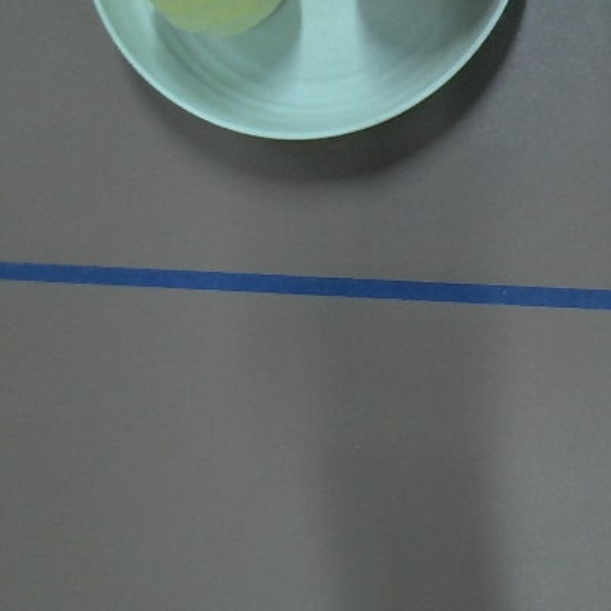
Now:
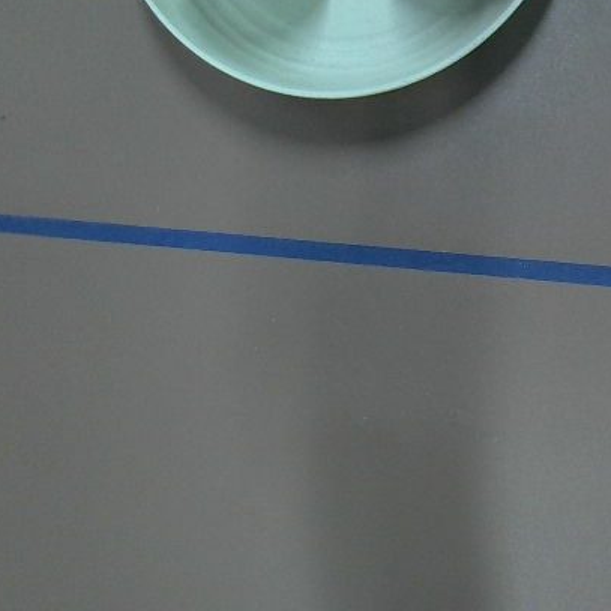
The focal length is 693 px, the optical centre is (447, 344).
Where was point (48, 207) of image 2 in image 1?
[38, 257]
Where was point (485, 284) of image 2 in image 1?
[467, 312]
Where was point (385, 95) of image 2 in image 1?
[360, 132]
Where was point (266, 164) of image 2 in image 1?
[248, 205]
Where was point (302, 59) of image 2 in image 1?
[277, 101]
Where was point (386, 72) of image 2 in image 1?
[360, 112]
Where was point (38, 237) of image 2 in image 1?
[29, 286]
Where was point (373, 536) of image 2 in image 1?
[369, 564]
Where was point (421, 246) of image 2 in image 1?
[402, 278]
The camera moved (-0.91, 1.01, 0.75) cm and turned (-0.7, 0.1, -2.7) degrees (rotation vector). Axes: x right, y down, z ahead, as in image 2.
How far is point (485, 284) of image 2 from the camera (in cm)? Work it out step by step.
In image 1: (467, 312)
Lens distortion: small
Corrected for the turn = (467, 312) rotated by (0.7, -0.1, 2.7) degrees = (467, 304)
Disparity in y = 304 − 284 = 20 px
Pixels from centre = 304 − 344 = -40 px
Depth = (focal length × move down − pixels from centre × move ahead) / disparity = (693 × 1.01 − (-40) × 0.75) / 20 = (699.93 − (-30)) / 20 = 729.93 / 20 = 36.5 cm
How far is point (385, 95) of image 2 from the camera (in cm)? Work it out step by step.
In image 1: (360, 132)
Lens distortion: small
Corrected for the turn = (360, 132) rotated by (0.7, -0.1, 2.7) degrees = (369, 119)
Disparity in y = 119 − 95 = 24 px
Pixels from centre = 119 − 344 = -225 px
Depth = (focal length × move down − pixels from centre × move ahead) / disparity = (693 × 1.01 − (-225) × 0.75) / 24 = (699.93 − (-168.75)) / 24 = 868.68 / 24 = 36.2 cm
